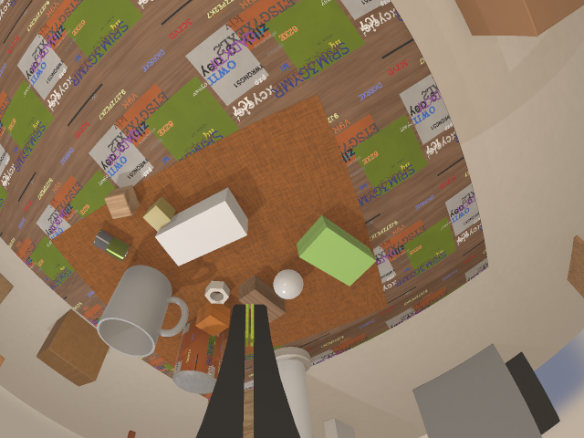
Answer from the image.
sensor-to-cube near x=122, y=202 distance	33.5 cm
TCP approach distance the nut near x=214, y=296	25.4 cm
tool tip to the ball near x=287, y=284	29.3 cm
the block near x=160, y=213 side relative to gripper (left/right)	Left
